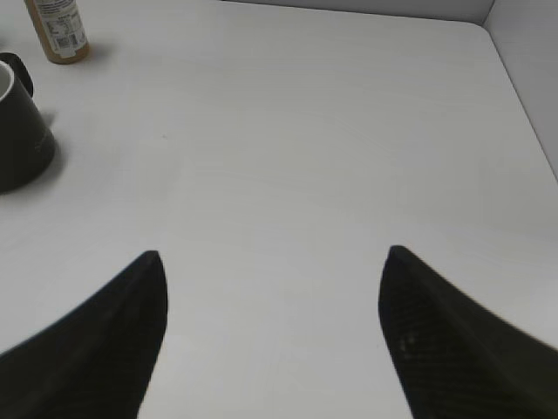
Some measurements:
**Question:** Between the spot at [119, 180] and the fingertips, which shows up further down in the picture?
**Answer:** The fingertips

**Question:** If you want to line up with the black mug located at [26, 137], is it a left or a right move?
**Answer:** Left

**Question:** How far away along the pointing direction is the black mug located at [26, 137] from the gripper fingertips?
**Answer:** 26.5 centimetres

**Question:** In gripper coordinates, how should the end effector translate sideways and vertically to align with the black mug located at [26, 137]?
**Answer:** Left by 21.1 centimetres and down by 3.7 centimetres

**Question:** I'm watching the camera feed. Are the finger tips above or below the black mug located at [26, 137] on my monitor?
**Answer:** Below

